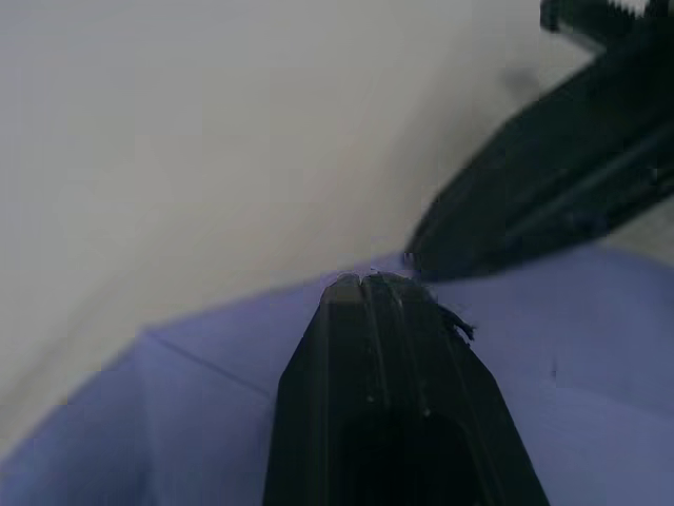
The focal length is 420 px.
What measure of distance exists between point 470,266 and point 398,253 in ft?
0.071

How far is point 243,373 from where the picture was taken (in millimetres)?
83

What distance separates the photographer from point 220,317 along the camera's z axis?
92 millimetres

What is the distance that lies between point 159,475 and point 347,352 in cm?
4.5

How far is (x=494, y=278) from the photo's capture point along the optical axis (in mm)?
103

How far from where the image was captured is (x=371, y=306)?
0.071 meters

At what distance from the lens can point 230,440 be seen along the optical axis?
0.078 meters

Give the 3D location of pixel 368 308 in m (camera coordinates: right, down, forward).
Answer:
(0.005, 0.010, 0.071)

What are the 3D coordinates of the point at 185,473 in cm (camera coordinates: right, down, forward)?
(-2.8, 4.1, 7.6)

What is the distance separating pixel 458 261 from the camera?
0.306ft

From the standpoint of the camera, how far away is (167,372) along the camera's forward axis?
0.081m

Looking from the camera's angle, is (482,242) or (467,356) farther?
(482,242)

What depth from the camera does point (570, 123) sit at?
8.5cm

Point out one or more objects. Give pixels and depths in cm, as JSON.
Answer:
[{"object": "purple sheet", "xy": [158, 423], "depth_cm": 7.8}]

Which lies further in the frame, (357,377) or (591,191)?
(591,191)
